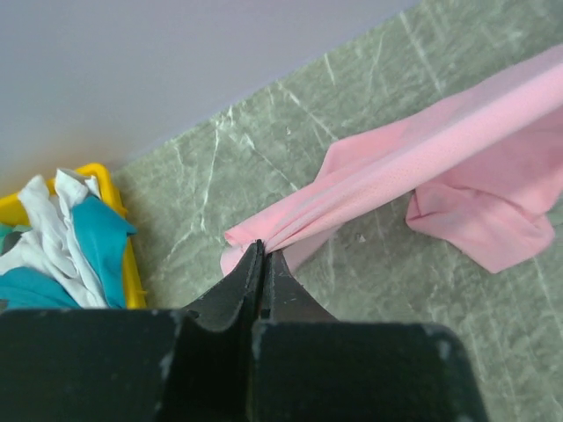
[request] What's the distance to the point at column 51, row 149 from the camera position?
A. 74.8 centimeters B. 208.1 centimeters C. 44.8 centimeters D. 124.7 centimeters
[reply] C. 44.8 centimeters
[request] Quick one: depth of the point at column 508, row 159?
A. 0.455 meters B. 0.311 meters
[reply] A. 0.455 meters
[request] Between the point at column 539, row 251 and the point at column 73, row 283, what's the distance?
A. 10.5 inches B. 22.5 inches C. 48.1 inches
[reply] B. 22.5 inches
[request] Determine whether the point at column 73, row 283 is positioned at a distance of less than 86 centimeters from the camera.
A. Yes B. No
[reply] A. Yes
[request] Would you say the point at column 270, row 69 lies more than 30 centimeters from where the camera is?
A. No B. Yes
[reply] B. Yes
